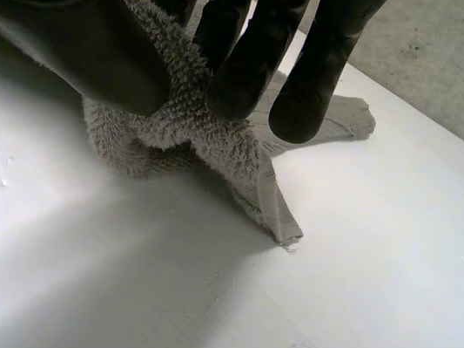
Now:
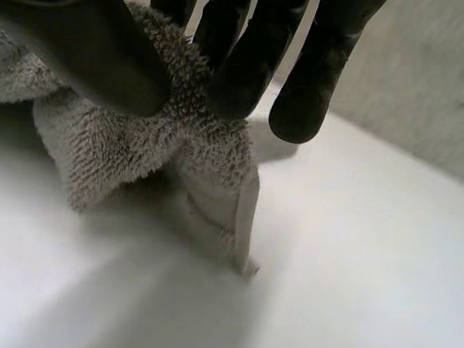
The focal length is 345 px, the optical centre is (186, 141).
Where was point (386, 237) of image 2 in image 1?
[453, 239]
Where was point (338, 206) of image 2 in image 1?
[402, 198]
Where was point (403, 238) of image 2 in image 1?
out of view
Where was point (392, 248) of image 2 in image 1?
[458, 251]
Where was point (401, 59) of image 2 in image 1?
out of view
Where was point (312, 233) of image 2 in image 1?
[372, 221]
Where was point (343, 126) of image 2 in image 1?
[416, 116]
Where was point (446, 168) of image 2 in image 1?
out of view
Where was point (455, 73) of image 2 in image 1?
out of view
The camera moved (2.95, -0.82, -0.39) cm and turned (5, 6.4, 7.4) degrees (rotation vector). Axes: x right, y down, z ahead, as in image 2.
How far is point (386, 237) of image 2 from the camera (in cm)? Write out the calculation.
Same point in image 1: (453, 239)
Lens distortion: small
Corrected for the turn = (453, 239) rotated by (-5, -6.4, -7.4) degrees = (413, 232)
Parallax in x = 413 − 386 = 27 px
Pixels from centre = 413 − 186 = 227 px
Depth = (focal length × move right − pixels from centre × move ahead) / parallax = (345 × 2.95 − 227 × (-0.39)) / 27 = (1017.75 − (-88.53)) / 27 = 1106.28 / 27 = 41.0 cm
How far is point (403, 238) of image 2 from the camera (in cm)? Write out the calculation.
Same point in image 1: out of view, so can't triangulate
Depth by eye ≈ 41.3 cm
